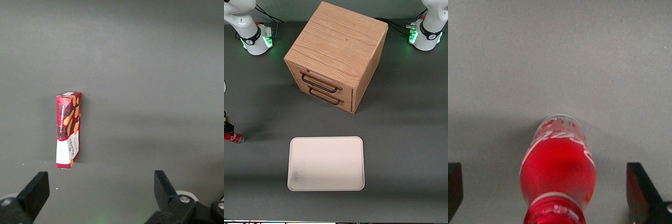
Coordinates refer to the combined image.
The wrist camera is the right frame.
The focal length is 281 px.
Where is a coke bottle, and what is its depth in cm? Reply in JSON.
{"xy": [557, 177], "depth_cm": 15.6}
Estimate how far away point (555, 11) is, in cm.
29.6
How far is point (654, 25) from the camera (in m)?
0.296
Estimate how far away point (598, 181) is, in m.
0.295
